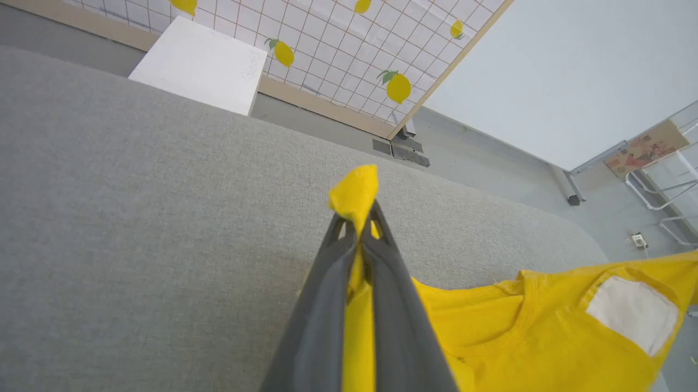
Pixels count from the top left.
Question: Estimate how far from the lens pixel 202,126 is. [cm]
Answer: I'd say 25.4cm.

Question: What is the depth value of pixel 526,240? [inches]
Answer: About 15.9in.

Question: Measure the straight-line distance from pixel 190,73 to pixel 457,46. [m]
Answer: Around 0.644m, point to point.

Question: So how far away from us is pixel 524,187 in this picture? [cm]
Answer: About 128.2cm.

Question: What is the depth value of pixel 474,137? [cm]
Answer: Depth: 130.0cm.

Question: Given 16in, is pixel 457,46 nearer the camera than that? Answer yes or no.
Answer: No

